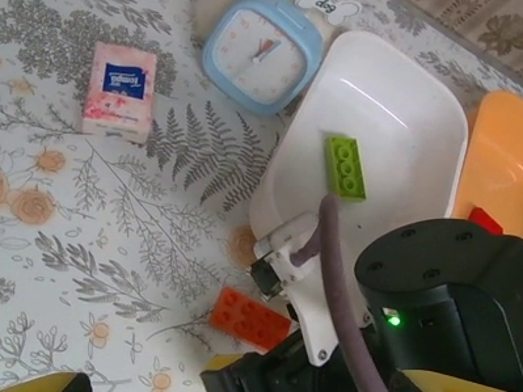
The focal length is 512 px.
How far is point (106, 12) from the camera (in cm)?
45.6
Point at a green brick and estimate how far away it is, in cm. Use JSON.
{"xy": [343, 165], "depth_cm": 48.0}
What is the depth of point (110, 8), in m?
0.458
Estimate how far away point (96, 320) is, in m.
0.369
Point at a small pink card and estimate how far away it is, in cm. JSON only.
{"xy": [118, 91], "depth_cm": 40.2}
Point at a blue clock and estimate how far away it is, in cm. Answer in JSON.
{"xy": [260, 52], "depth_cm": 43.4}
